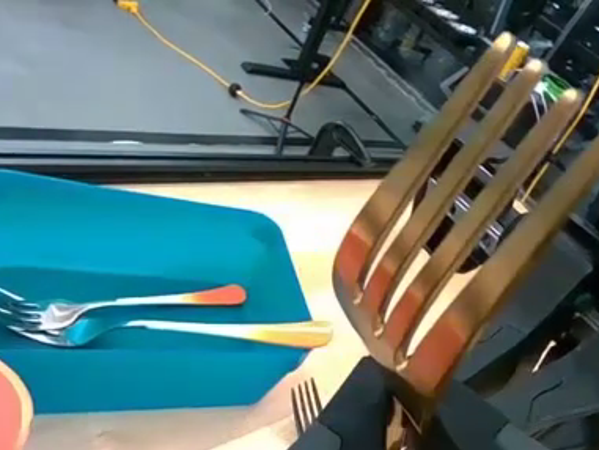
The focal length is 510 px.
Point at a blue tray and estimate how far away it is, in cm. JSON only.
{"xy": [73, 241], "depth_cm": 32.9}
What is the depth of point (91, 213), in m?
0.32
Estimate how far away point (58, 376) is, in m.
0.24
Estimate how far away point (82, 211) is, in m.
0.32
